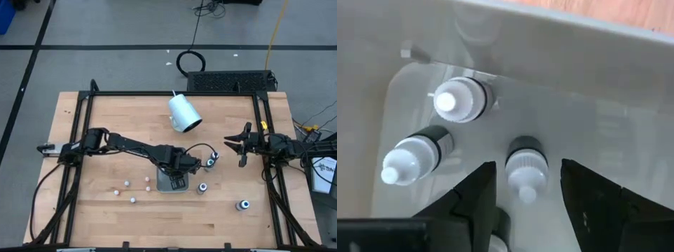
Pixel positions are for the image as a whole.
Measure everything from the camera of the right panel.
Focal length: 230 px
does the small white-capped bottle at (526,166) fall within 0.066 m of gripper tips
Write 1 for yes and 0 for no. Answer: 1
